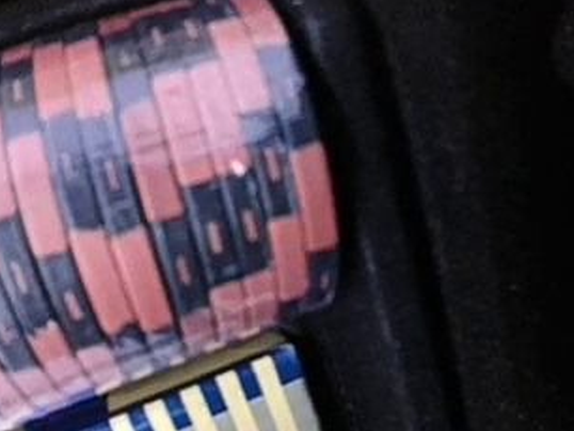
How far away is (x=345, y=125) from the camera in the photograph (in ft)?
0.206

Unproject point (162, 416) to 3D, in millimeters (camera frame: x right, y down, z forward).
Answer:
(-17, 25, 79)

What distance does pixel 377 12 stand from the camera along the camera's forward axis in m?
0.063

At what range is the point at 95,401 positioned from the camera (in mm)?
78

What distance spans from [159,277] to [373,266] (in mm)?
24

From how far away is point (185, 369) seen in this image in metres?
0.080

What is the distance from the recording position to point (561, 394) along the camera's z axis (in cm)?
7.6

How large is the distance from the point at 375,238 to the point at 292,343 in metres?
0.023

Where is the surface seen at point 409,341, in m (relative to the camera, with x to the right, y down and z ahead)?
(0.014, 0.015, 0.072)

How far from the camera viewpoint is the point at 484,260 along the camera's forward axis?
6.9cm

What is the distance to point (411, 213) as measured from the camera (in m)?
0.068

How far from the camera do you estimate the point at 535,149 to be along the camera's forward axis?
65mm

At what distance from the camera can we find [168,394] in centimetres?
7.8

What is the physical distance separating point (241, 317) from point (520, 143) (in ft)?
0.113

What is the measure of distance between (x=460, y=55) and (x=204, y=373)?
0.161 ft

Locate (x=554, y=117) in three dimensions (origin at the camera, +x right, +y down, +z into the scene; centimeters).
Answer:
(2.8, -1.1, 6.4)
